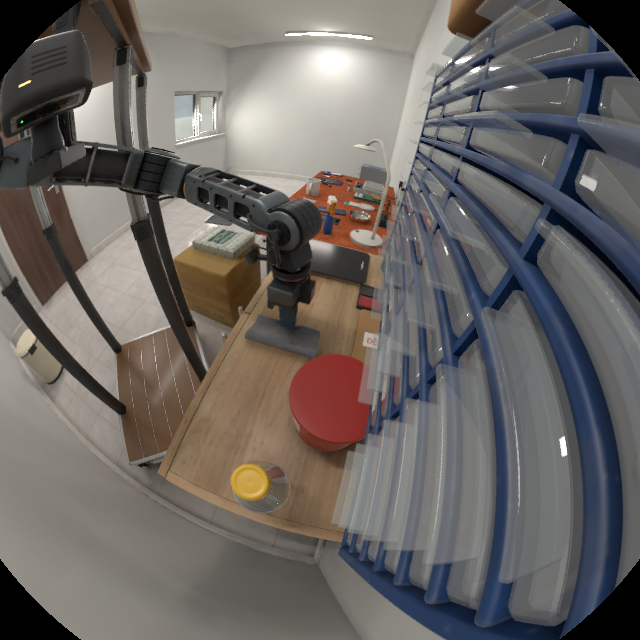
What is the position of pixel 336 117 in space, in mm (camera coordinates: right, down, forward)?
(266, -3266, 2915)

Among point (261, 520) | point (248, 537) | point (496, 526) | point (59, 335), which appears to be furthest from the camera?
point (59, 335)

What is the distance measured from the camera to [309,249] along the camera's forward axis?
39.3cm

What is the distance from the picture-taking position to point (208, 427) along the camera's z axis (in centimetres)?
36.1

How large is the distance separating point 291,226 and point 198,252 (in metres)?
1.255

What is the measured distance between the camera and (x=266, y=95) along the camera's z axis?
2.757m

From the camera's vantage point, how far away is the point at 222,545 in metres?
0.544

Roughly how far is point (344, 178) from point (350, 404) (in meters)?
1.868

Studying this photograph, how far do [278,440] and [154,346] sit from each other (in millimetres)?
1189

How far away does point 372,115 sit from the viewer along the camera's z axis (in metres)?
2.765

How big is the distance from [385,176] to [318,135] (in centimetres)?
148.5

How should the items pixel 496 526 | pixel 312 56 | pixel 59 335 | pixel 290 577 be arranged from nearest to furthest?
pixel 496 526, pixel 290 577, pixel 59 335, pixel 312 56

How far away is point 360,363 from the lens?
1.193 feet

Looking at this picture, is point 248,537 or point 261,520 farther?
point 248,537

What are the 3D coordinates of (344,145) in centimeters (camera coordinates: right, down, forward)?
(40.6, -289.3, 325.3)

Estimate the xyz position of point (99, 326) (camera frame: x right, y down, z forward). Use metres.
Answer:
(-1.169, 0.034, 0.898)

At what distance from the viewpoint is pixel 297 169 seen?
3.737m

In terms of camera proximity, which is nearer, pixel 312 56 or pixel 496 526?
pixel 496 526

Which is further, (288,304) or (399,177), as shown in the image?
(399,177)

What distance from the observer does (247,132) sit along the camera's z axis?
10.893 feet

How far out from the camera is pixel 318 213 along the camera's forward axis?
339 mm

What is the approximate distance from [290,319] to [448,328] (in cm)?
40.2

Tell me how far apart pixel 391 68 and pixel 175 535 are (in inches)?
196.87
